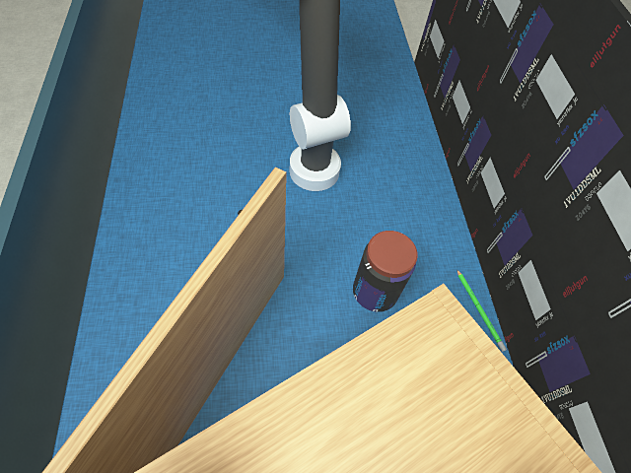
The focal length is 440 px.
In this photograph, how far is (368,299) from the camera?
2.116 feet

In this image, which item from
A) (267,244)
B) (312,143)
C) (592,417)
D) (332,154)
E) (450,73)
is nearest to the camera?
(267,244)

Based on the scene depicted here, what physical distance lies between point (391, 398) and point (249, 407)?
0.377 feet

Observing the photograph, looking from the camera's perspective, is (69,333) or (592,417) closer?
(69,333)

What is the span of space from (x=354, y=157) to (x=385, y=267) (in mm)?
333

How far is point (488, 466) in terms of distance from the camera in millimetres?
339

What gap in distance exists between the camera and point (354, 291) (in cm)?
67.6

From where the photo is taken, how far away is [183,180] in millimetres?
785

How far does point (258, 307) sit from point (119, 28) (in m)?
0.834

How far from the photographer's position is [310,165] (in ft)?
2.498

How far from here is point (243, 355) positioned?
628 millimetres

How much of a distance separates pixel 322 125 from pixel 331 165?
115 mm

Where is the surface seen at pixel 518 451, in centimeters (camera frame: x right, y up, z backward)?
(15.9, -16.9, -34.6)

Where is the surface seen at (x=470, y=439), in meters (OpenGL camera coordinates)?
(0.122, -0.160, -0.349)

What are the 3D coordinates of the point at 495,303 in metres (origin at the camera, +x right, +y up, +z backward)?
(0.554, -0.205, -1.360)

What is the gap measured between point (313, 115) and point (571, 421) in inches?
36.78

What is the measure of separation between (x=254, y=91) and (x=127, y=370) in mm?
699

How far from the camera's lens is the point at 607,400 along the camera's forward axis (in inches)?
36.14

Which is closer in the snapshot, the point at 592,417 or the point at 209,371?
the point at 209,371

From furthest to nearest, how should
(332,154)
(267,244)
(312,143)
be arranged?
(332,154) → (312,143) → (267,244)

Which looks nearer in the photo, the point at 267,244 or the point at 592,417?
the point at 267,244

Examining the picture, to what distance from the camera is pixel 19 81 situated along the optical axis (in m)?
1.747

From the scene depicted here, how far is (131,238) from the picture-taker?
0.715m
